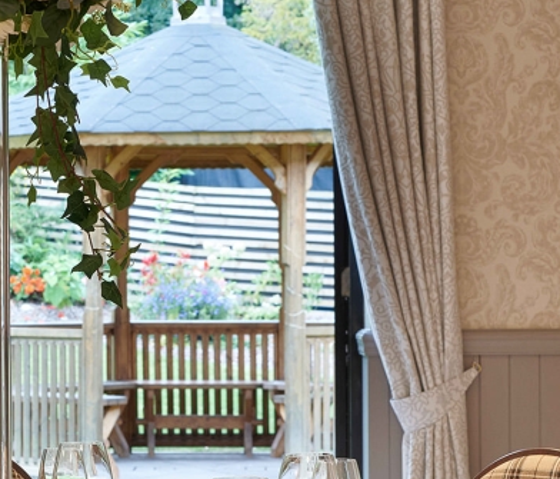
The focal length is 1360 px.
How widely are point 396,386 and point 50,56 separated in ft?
9.60

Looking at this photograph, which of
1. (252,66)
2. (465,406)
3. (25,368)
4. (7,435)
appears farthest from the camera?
(252,66)

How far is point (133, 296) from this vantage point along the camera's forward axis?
36.9ft

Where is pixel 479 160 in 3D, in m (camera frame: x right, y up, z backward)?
(0.65, 0.26, -4.56)

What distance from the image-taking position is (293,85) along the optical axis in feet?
33.8

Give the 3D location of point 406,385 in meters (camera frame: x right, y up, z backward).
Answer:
(0.41, -0.47, -4.46)

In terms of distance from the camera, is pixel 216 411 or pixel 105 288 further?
pixel 216 411

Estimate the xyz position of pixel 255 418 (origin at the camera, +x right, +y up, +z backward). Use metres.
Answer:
(-0.19, -1.35, -10.31)

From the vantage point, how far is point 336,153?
4.50m

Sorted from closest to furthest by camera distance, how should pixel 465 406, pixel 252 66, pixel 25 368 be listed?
pixel 465 406, pixel 25 368, pixel 252 66

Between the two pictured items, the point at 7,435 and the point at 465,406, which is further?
the point at 465,406

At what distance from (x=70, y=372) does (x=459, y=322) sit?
169 inches

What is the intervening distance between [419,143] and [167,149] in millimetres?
6667

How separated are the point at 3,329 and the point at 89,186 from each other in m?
0.23

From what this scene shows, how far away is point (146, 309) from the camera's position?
11182 millimetres

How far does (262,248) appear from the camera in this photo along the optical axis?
1111 centimetres

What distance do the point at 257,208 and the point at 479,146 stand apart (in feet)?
21.8

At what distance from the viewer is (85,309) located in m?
9.69

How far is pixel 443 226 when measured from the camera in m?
4.44

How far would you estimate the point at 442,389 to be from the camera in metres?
4.42

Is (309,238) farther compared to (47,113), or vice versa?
(309,238)

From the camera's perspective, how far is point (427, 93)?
446 cm

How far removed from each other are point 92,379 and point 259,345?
178 centimetres
